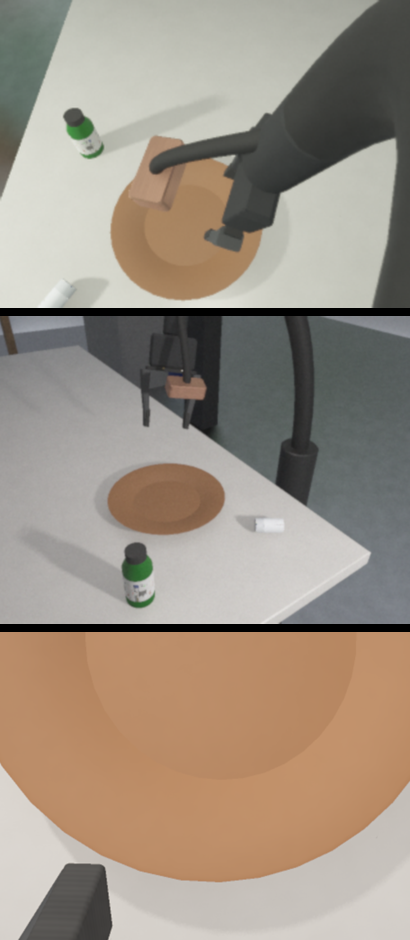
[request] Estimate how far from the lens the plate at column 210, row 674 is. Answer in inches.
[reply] 8.2
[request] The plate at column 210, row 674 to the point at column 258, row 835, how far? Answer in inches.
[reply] 3.3
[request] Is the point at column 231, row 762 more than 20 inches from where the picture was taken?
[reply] Nope
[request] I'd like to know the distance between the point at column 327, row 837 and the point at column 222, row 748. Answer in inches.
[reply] 2.8
